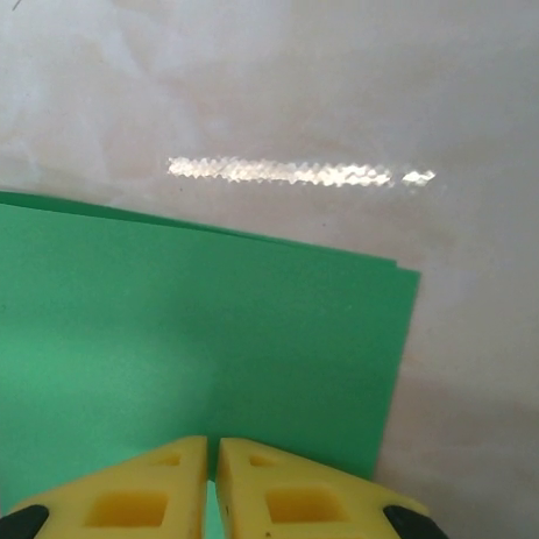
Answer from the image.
Question: gripper cam: up or down to line up with the sheet at pixel (181, 338)?
Answer: up

